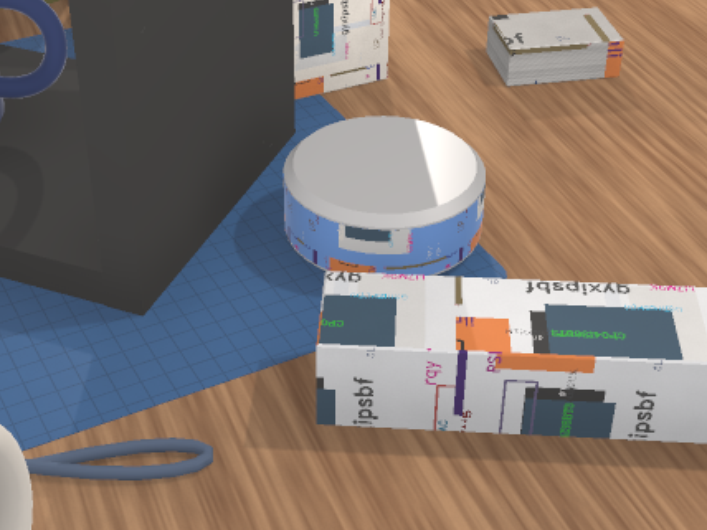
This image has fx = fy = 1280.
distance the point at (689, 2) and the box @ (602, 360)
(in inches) About 15.0 inches
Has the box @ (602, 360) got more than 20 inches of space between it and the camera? No
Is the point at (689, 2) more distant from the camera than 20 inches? Yes
